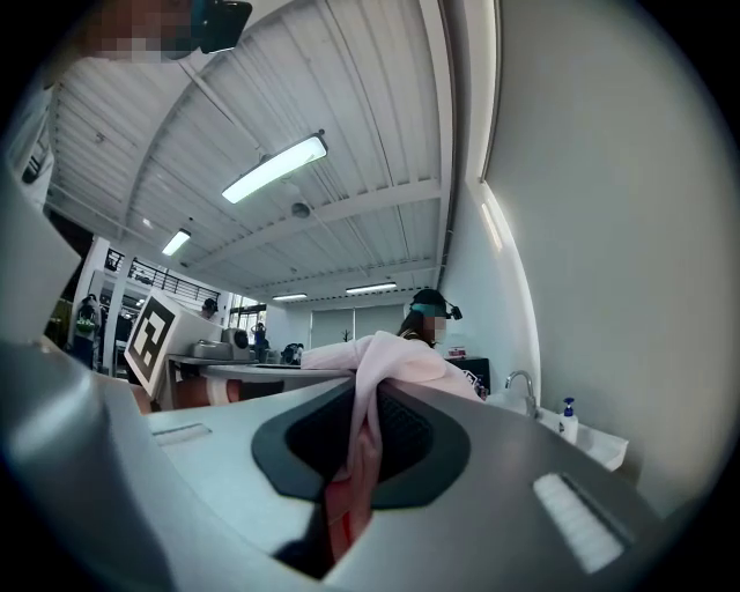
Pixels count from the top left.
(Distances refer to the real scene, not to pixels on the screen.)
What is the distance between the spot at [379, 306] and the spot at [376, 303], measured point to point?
approximately 0.15 meters

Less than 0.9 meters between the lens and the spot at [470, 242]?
no

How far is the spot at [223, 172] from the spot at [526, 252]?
approximately 2.95 meters

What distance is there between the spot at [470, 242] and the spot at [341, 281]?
approximately 2.98 meters

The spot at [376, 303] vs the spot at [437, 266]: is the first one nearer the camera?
no

